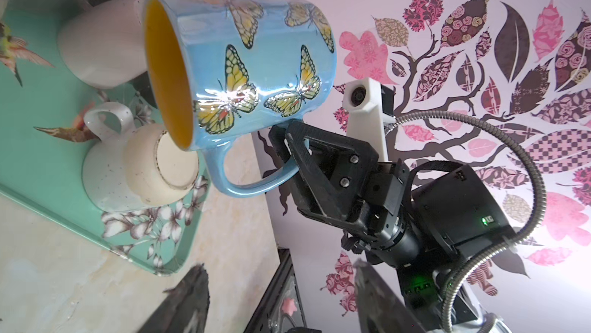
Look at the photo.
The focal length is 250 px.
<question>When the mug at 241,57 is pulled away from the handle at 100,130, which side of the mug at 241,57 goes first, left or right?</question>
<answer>Right.</answer>
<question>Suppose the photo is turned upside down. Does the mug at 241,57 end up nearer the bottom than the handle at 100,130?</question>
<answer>Yes.</answer>
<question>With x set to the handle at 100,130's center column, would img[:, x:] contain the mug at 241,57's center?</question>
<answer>Yes.</answer>
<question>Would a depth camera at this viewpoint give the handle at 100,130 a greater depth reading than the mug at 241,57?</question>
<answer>Yes.</answer>
